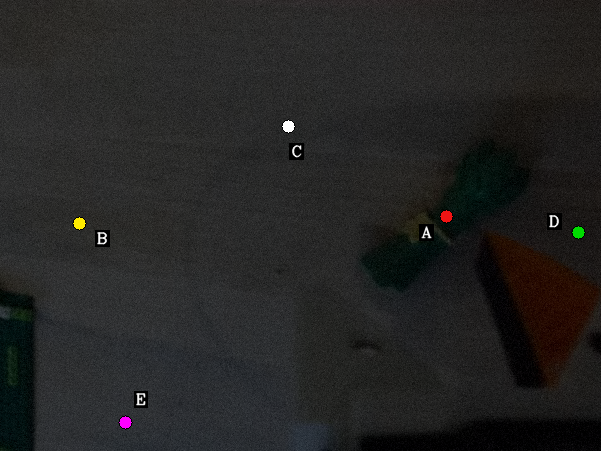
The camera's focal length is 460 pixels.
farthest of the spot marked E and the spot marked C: The spot marked E
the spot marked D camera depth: 0.231 m
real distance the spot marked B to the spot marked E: 0.150 m
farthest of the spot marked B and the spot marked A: The spot marked B
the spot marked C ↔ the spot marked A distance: 0.110 m
